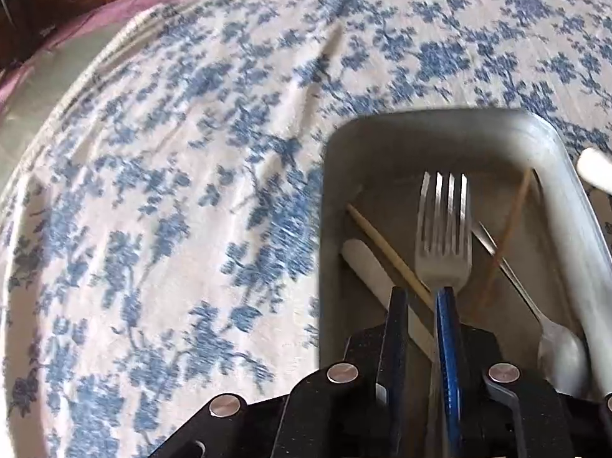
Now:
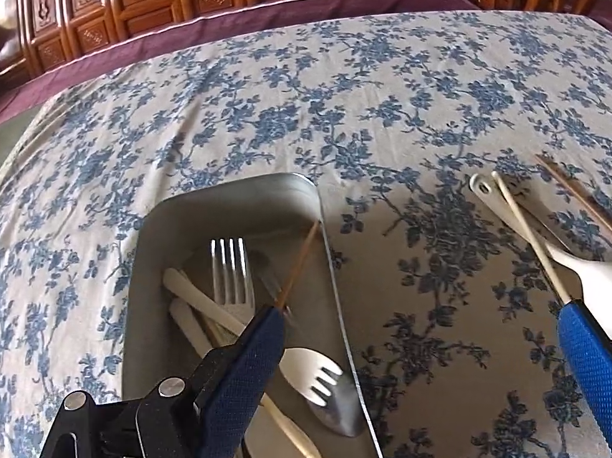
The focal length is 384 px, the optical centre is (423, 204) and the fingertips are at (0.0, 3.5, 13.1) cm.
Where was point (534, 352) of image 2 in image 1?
out of view
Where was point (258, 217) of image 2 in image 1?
[464, 155]
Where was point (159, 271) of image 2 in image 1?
[332, 204]
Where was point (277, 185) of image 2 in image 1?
[498, 121]
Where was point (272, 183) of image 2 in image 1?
[492, 119]
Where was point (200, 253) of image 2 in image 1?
[378, 188]
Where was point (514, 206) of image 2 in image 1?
out of view
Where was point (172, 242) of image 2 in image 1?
[350, 170]
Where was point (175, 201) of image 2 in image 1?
[371, 121]
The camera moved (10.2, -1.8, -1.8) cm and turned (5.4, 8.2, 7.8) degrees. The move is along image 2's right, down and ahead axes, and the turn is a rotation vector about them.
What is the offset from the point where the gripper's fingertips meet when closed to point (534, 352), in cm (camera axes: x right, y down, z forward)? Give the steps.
Same point in image 1: out of view, so can't triangulate
Depth by eye ≈ 21.4 cm
Right of the camera ≈ 6.7 cm
Down from the camera ≈ 9.0 cm
From the fingertips = (right, down, depth) - fingertips = (6.7, 9.0, 21.4) - (0.0, 3.5, 13.1) = (6.7, 5.5, 8.3) cm
Between the fingers? no
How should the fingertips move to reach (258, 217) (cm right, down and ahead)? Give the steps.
Same point in image 1: (464, 155)
Lens distortion: too large to triangulate
Depth by eye ≈ 24.6 cm
Right of the camera ≈ -11.2 cm
Down from the camera ≈ 0.9 cm
From the fingertips = (right, down, depth) - fingertips = (-11.2, 0.9, 24.6) - (0.0, 3.5, 13.1) = (-11.2, -2.6, 11.5) cm
Between the fingers? no
